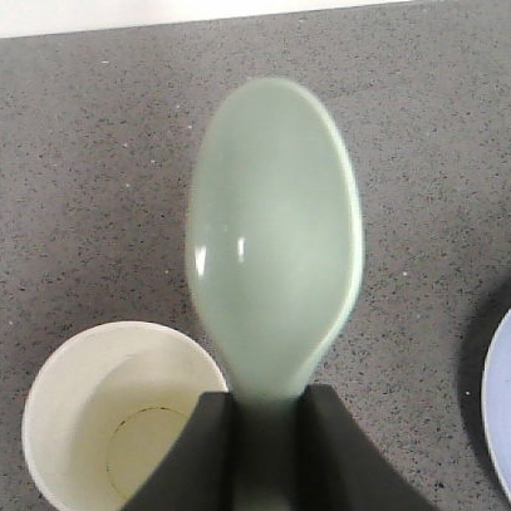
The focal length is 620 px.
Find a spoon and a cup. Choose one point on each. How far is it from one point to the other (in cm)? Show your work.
Spoon: at (273, 237), depth ≈ 11.8 cm
Cup: at (111, 401), depth ≈ 34.8 cm
Difference in the image plane ≈ 11.7 cm
Depth difference = 34.8 - 11.8 = 23.0 cm
Distance = sqrt(difference in the image plane^2 + depth difference^2) = sqrt(11.7^2 + 23.0^2) = 25.8 cm
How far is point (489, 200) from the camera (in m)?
0.48
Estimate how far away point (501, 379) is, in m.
0.39
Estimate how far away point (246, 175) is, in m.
0.12
